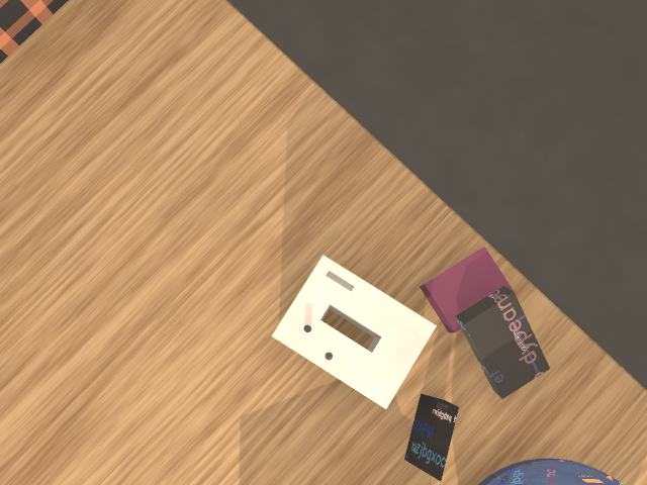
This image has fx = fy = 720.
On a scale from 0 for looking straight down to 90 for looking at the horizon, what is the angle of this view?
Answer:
8 deg
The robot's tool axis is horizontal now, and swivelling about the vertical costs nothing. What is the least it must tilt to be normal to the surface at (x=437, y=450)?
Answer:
17 deg
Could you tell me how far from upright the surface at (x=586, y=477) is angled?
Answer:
21 deg
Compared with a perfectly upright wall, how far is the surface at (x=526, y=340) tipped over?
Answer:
62 deg
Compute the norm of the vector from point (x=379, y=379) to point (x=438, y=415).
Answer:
0.07 m
